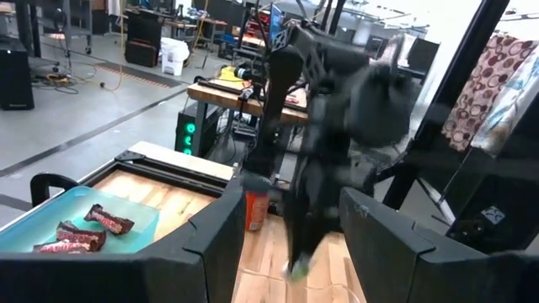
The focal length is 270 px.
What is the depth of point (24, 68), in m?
2.642
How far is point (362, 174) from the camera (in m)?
0.263
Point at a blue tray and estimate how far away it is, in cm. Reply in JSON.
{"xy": [32, 231], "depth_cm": 47.3}
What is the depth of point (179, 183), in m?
0.747
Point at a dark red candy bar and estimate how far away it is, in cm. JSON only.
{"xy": [116, 224], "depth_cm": 54.2}
